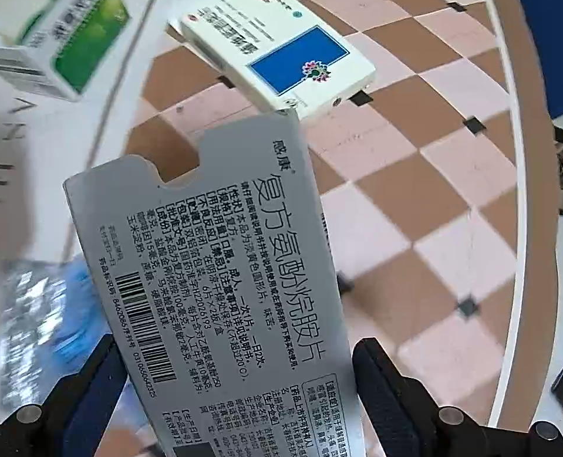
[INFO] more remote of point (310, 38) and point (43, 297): point (310, 38)
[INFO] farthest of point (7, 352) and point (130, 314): point (7, 352)
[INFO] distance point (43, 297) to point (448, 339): 0.270 m
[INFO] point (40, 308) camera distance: 0.201 m
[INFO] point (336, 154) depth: 0.228 m
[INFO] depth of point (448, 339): 0.210 m
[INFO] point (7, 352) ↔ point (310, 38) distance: 0.317 m
